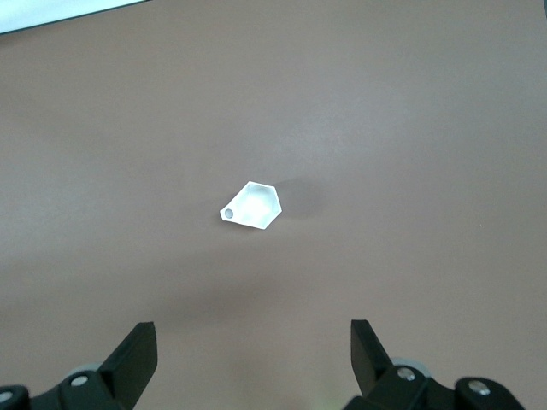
The spot at <362, 129> is at a depth of 0.652 metres.
The range from the camera to the spot at <14, 315> is 0.709 metres.
The spot at <404, 48> lies at roughly 0.634 metres from the camera.
The estimated depth of the spot at <237, 52> from the camera is 0.645 metres.
The scene depth at the spot at <266, 339> is 0.697 metres.
Seen from the camera, the spot at <522, 85> lies at a depth of 0.634 metres.
